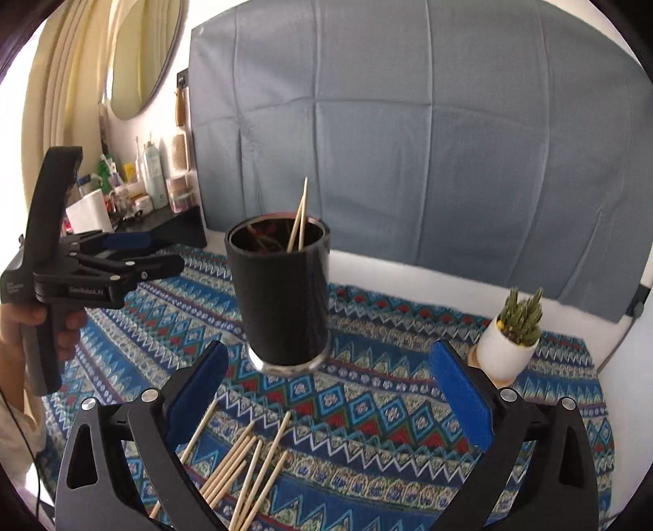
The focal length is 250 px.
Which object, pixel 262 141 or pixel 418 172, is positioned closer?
pixel 418 172

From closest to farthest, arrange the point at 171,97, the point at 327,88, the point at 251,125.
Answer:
the point at 327,88 → the point at 251,125 → the point at 171,97

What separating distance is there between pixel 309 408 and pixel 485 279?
39.4 centimetres

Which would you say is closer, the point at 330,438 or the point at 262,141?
the point at 330,438

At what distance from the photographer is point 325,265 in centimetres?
24.7

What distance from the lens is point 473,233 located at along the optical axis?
0.393m

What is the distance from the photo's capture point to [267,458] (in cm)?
18.8

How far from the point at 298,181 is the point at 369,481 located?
1.650 feet

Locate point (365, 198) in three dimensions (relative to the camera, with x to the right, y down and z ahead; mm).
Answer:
(73, -123, 452)

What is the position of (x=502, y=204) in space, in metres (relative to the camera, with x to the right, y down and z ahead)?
(0.299, -0.105, 0.344)

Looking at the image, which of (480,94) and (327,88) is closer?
(480,94)

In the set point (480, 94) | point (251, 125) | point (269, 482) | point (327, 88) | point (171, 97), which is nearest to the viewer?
point (269, 482)

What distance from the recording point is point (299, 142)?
0.448m

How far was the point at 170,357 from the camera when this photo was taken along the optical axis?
0.291 m

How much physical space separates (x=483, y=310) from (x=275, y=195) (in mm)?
505

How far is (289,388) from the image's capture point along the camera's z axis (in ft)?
0.877

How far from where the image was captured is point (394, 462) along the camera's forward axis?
0.609 ft

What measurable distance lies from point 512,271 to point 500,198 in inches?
5.71

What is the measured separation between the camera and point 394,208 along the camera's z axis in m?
0.437

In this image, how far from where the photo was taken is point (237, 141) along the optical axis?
0.505 meters

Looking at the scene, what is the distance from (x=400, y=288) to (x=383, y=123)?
31.9cm

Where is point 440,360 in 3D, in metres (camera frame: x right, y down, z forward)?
(0.051, 0.042, 0.097)

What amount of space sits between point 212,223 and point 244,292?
52.4 cm
